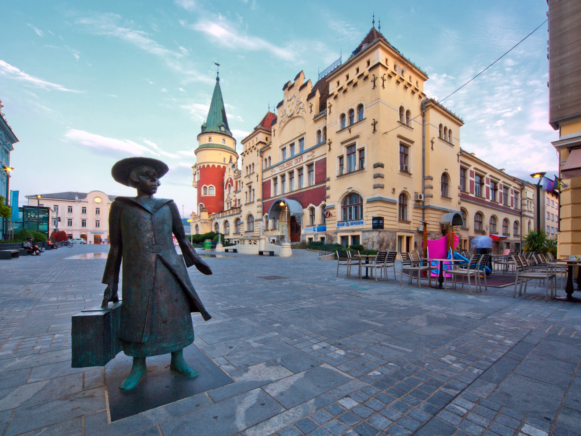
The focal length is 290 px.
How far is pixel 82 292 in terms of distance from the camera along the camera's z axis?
731 cm

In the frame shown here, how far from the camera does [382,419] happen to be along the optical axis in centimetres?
223

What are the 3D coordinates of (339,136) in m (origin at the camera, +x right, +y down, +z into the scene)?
(4.69, -7.72, 27.33)

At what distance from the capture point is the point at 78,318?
2305 millimetres

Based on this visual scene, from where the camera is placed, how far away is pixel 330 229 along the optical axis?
27.2 m

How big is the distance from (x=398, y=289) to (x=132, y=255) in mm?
7377

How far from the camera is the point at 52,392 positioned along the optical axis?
2589 millimetres

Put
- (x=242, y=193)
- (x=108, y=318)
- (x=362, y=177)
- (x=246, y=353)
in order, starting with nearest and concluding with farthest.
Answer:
(x=108, y=318) < (x=246, y=353) < (x=362, y=177) < (x=242, y=193)

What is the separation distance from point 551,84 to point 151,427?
13.5m

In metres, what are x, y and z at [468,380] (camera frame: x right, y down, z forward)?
(1.75, 1.59, 2.82)

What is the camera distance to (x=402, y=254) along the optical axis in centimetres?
1291

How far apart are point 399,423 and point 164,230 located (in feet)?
8.09

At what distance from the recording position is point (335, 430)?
2.08 m

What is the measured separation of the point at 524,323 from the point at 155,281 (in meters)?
5.68

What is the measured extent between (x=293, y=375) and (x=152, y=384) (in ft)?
4.30

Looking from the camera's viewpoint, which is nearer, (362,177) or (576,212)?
(576,212)

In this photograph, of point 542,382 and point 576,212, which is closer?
point 542,382

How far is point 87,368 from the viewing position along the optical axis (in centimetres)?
312

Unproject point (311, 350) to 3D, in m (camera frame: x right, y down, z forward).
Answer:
(0.26, 1.62, 3.56)

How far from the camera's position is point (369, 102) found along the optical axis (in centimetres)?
2441

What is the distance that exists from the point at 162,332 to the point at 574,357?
178 inches

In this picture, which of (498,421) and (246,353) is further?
(246,353)

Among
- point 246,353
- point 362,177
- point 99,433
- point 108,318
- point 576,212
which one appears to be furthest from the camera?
point 362,177
